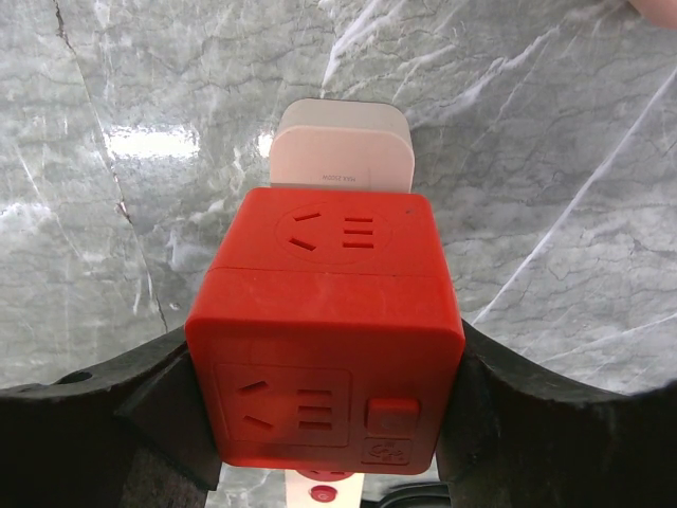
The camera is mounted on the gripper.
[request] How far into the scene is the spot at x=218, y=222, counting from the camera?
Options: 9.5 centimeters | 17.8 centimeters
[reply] 17.8 centimeters
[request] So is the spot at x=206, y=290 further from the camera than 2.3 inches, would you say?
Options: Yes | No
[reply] Yes
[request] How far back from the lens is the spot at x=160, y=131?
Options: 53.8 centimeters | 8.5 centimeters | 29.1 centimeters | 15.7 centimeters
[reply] 15.7 centimeters
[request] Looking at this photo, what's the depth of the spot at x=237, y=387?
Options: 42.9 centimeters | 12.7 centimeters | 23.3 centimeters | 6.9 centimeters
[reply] 6.9 centimeters
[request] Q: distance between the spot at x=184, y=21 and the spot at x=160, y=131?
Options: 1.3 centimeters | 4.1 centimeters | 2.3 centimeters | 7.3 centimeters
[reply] 4.1 centimeters
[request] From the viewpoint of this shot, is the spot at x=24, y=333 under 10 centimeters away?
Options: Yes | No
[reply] No
